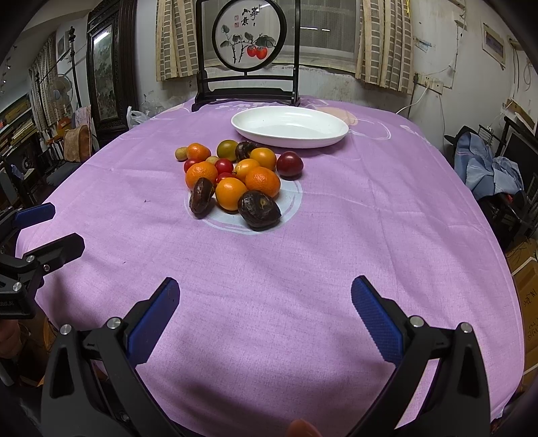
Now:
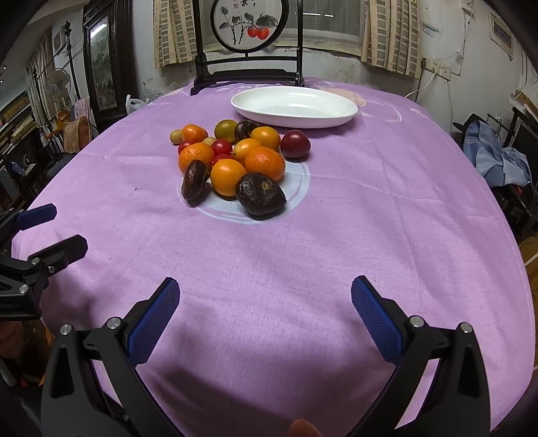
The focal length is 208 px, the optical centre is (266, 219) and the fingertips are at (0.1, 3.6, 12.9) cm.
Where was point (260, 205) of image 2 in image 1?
[259, 218]
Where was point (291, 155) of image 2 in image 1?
[285, 174]
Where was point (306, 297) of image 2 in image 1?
[298, 294]
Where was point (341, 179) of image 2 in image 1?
[330, 195]
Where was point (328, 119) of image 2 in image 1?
[320, 140]
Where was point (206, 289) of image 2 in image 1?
[214, 288]
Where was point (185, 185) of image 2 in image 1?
[193, 200]
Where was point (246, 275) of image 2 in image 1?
[247, 276]
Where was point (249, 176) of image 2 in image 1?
[250, 194]
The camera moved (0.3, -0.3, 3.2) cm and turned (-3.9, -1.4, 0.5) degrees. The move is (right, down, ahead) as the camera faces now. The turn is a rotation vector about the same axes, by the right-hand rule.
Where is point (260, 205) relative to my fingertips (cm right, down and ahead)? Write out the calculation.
Same point in image 1: (259, 218)
Lens distortion: small
Corrected for the turn = (259, 218) rotated by (3.9, 1.4, -0.5) degrees = (264, 204)
Disparity in x = 264 - 260 = 4 px, too small to triangulate
Estimated depth: about 18.2 cm
Right of the camera = (x - centre x) * depth / focal length = (260 - 266) * 18.2 / 208 = -0.5 cm
Down from the camera = (y - centre y) * depth / focal length = (205 - 219) * 18.2 / 208 = -1.2 cm
From the fingertips = (right, down, depth) - fingertips = (-0.5, -1.2, 18.2) - (0.1, 3.6, 12.9) = (-0.6, -4.8, 5.3) cm
Is that point where the fingertips would close? no
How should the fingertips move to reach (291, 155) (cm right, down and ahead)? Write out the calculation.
Same point in image 1: (285, 174)
Lens distortion: small
Corrected for the turn = (285, 174) rotated by (3.9, 1.4, -0.5) degrees = (290, 159)
Disparity in y = 159 - 155 = 4 px, too small to triangulate
Estimated depth: about 25.4 cm
Right of the camera: about 3.1 cm
Down from the camera: about -8.3 cm
From the fingertips = (right, down, depth) - fingertips = (3.1, -8.3, 25.4) - (0.1, 3.6, 12.9) = (3.0, -11.9, 12.5) cm
Is that point where the fingertips would close? no
